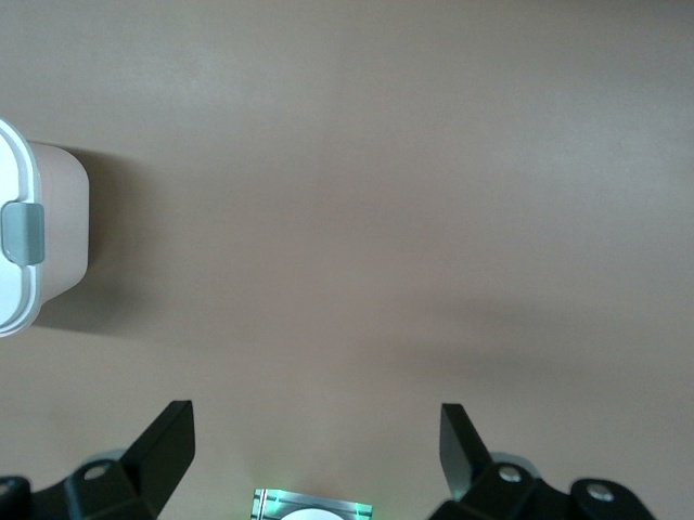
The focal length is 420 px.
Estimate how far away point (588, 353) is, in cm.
62.5
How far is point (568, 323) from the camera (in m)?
0.616
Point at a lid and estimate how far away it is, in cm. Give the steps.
Pixel: (20, 194)
Edges: (22, 137), (22, 327)
Span in pixels = 327 - 137 = 190 px
Physical span ≈ 20.7 cm
Distance from the camera = focal length * physical span / span in pixels = 420 * 20.7 / 190 = 45.8 cm
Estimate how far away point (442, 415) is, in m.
0.146
